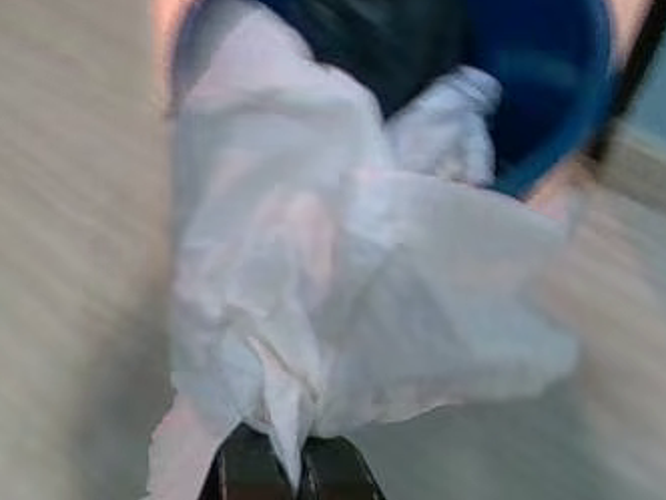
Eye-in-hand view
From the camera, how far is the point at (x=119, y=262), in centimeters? 83.4 cm.
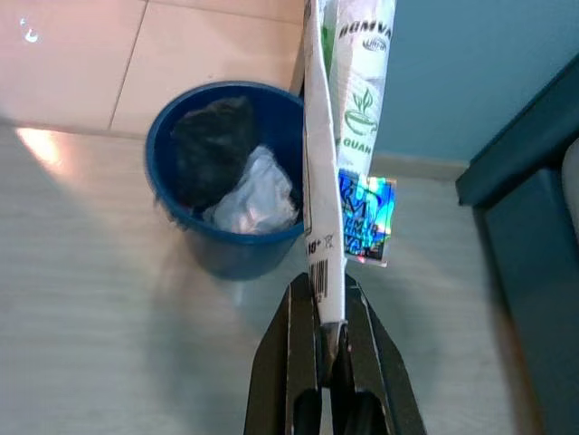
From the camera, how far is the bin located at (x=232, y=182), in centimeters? 71.6 cm.
